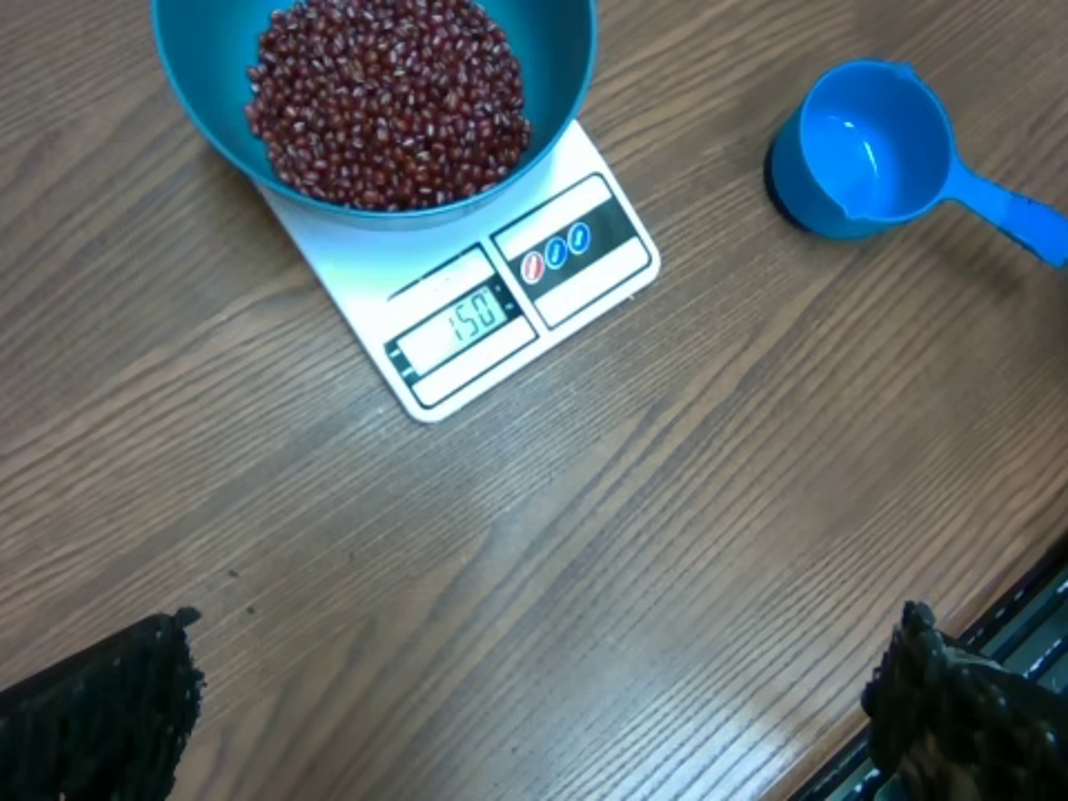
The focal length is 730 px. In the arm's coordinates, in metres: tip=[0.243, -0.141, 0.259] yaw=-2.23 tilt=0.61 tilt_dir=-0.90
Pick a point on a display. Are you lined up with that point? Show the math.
Display: pixel (452, 328)
Where the gripper would land if lowered straight down: (454, 543)
Error right in the image ≈ -0.005 m
Error up in the image ≈ 0.104 m
Image right, in the arm's axes = (cos(yaw), sin(yaw)) = (cos(-2.23), sin(-2.23)) = (-0.612, -0.790)
Image up, in the arm's axes = (-sin(yaw), cos(yaw)) = (0.790, -0.612)
Move = error right × image right + error up × image up = -0.005 × (-0.612, -0.790) + 0.104 × (0.790, -0.612) = (0.085, -0.060) m
New position = tip + move = (0.243, -0.141) + (0.085, -0.060) = (0.328, -0.201) m
Length of the move = √(0.085² + (-0.060)²) = 0.104 m
Lined up (within 0.02 m)? 0.104 ≥ 0.02, so no
